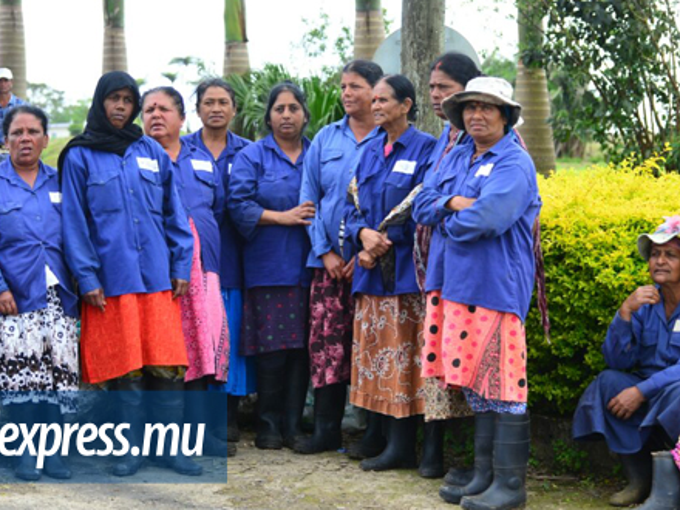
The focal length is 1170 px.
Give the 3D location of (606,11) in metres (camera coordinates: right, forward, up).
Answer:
(2.20, 9.68, 2.01)

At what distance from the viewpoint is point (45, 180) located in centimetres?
608

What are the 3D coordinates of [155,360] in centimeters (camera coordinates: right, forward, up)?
(-96, 611, -55)

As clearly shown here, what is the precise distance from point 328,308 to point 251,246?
606mm

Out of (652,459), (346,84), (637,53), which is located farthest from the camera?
(637,53)

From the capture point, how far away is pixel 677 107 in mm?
9925

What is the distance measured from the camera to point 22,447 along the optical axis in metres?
5.98

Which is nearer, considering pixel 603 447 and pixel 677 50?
pixel 603 447

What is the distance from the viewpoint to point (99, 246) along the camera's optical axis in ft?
19.8

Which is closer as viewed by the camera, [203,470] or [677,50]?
[203,470]

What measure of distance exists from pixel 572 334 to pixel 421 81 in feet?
9.90

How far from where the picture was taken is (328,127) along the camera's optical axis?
6797 mm

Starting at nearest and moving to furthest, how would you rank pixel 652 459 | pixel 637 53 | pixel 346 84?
pixel 652 459, pixel 346 84, pixel 637 53

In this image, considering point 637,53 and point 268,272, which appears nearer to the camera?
point 268,272

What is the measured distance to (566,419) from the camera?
6239 millimetres

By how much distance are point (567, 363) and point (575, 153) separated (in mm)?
23421

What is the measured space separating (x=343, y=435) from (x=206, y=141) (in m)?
1.98

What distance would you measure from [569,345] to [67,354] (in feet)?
8.56

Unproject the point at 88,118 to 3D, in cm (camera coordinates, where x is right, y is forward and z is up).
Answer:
(-133, 620, 73)

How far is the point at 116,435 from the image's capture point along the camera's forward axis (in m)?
6.34

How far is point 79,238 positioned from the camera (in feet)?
19.7

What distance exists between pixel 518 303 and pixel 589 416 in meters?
0.71

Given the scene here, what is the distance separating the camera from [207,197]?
22.0 ft
